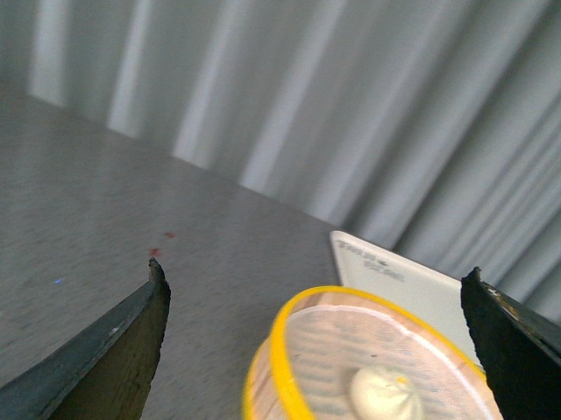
Find the left/right offset of the off-white bun seen at (x=384, y=394) relative to the tips of the gripper. Tell me briefly. 69 millimetres right or so.
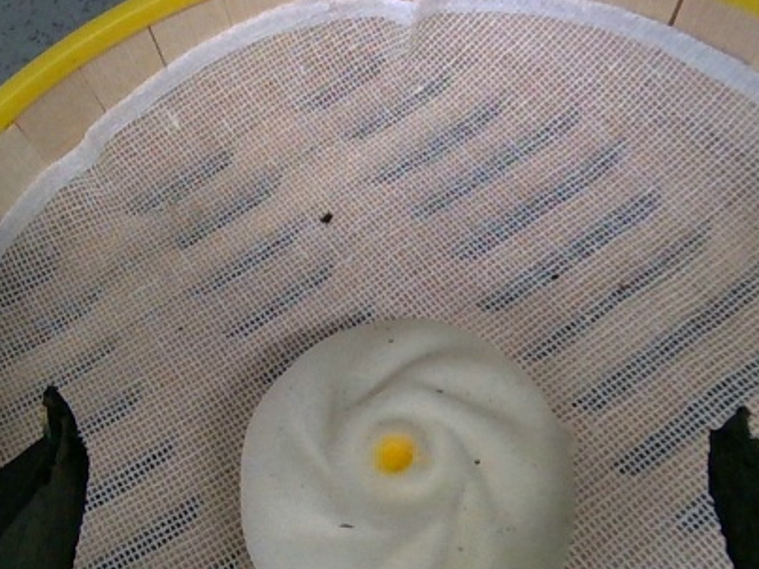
Find the left/right offset of the off-white bun seen at (x=424, y=560) relative to the tips of the gripper. Tell me briefly. 6 millimetres right or so.
